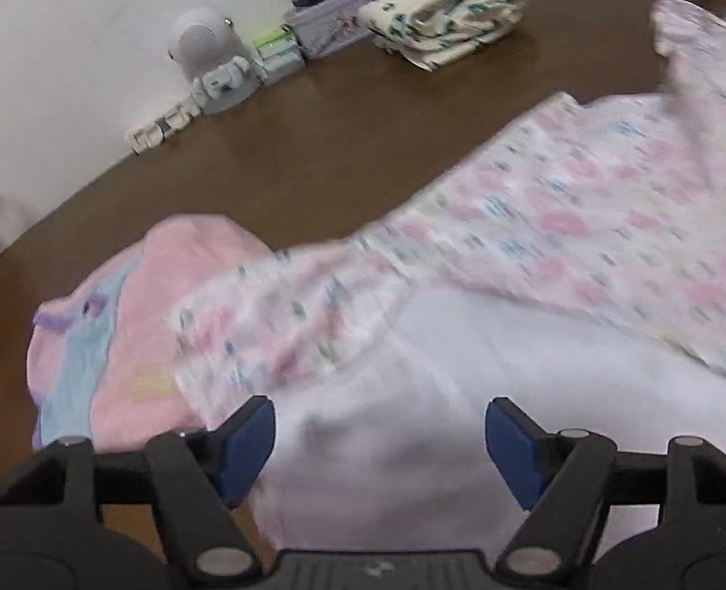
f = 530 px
In camera coordinates, the spot at pixel 723,163 has a depth of 9.3 inches.
Measured from the camera, the spot at pixel 448,37 is 17.5 inches away.
Measured from the camera, the spot at pixel 258,371 is 8.8 inches away.
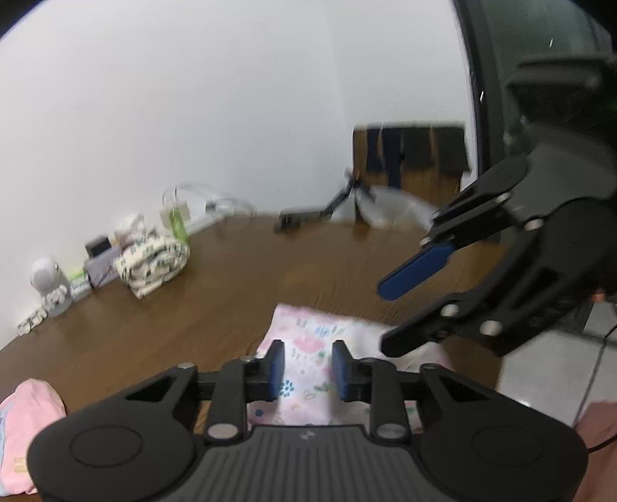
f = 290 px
In camera coordinates, the spot at pixel 376,378 has a depth of 3.6 inches.
Measured from the camera, the spot at pixel 164,205 is 26.9 inches away.
Measured from the camera, the spot at pixel 459,410 is 2.5 inches away.
